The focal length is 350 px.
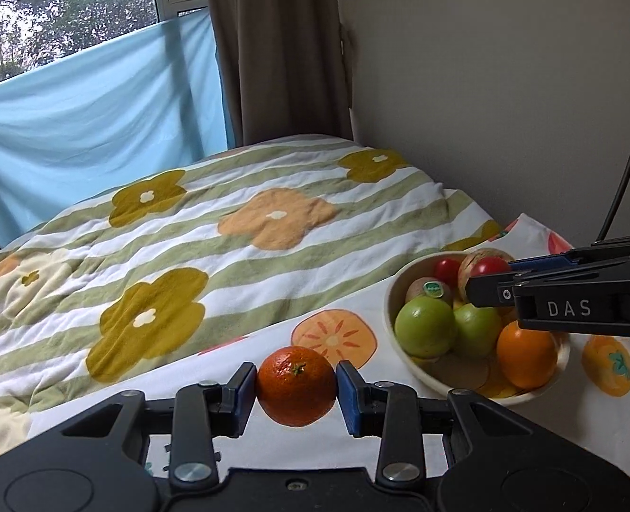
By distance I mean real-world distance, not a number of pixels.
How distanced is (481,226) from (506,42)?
53.1cm

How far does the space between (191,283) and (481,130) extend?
908 millimetres

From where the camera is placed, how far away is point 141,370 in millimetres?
518

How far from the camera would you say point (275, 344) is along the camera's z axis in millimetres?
342

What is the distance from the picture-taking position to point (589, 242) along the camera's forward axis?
725mm

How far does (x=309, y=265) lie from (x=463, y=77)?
75.2cm

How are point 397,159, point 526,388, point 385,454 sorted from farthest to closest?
point 397,159
point 526,388
point 385,454

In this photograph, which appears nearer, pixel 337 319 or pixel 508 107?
pixel 337 319

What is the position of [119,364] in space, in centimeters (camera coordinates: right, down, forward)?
(-34.9, 18.8, 54.1)

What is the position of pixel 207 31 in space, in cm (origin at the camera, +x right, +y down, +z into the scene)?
(-42.7, -95.4, 121.3)

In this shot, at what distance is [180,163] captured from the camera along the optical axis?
1449mm

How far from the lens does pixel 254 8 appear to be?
1.089 m

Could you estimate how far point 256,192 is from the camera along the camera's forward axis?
0.989m

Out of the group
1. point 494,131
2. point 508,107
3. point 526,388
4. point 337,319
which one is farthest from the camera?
point 494,131

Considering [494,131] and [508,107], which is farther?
[494,131]

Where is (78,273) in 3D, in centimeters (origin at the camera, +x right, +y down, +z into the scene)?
(-61.3, 3.3, 77.1)

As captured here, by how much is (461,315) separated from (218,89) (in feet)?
4.749

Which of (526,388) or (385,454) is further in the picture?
(526,388)

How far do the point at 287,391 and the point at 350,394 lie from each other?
3.0cm

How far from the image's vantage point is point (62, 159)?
1141mm

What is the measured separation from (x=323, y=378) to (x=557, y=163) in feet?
3.064

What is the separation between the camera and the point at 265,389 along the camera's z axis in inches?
5.19

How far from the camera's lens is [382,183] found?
0.974 meters
